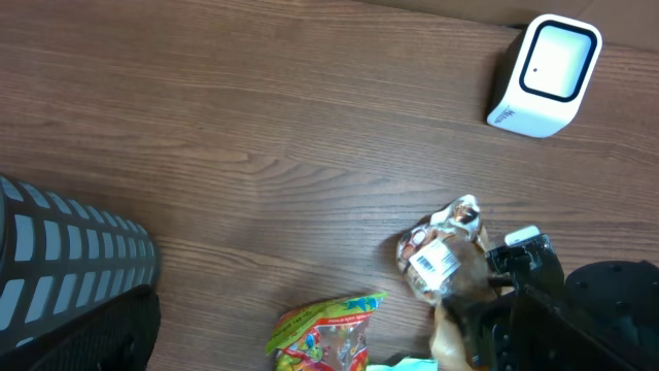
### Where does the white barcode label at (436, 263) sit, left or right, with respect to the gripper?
right

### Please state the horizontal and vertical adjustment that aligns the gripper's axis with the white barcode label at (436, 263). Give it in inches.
4.7 inches to the right, 6.7 inches down

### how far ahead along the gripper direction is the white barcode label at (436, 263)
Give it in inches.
9.0 inches

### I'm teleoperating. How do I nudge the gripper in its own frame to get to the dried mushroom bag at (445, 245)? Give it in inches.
5.2 inches to the right, 6.2 inches down, 9.6 inches forward

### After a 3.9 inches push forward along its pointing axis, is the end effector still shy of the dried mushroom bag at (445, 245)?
yes

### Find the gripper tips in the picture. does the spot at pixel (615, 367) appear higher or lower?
lower

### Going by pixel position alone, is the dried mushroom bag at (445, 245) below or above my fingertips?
above

